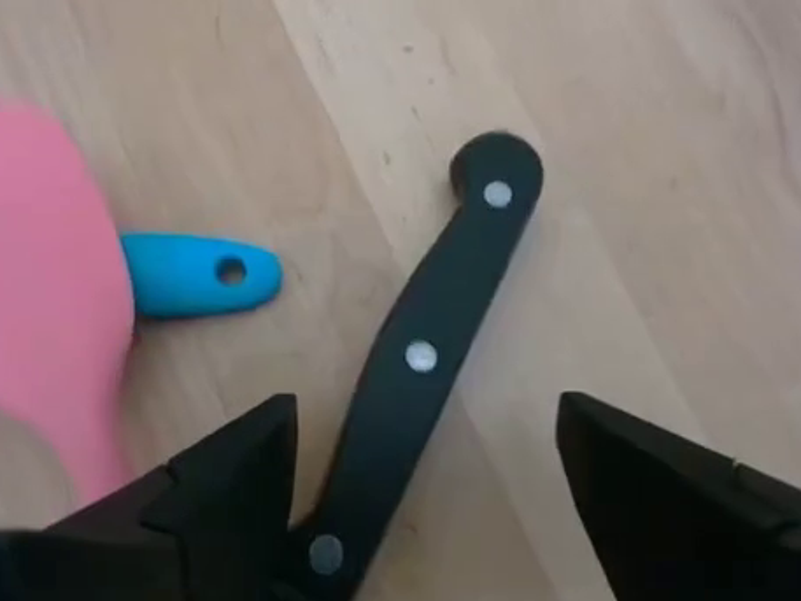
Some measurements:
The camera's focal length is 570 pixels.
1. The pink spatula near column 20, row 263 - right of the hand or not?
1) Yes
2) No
2
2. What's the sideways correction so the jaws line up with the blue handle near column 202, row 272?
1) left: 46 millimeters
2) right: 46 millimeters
1
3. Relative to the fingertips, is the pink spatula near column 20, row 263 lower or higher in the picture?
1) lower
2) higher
2
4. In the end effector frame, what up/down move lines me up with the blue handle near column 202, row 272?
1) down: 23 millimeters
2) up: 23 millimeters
2
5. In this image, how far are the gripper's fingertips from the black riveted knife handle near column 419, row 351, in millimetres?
12 millimeters
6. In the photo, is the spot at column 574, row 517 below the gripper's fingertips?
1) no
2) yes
2
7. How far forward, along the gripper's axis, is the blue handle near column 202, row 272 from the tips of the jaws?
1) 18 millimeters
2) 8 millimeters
1
